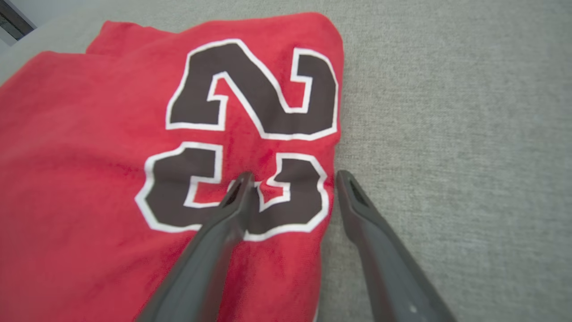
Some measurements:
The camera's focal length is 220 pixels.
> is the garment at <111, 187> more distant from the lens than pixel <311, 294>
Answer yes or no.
Yes.
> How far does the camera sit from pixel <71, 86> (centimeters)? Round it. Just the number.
13
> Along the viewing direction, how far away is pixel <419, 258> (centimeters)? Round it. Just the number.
8
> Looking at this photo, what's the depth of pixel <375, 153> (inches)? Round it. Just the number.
4
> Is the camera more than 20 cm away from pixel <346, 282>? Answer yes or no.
No.
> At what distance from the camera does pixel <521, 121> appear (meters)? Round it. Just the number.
0.10
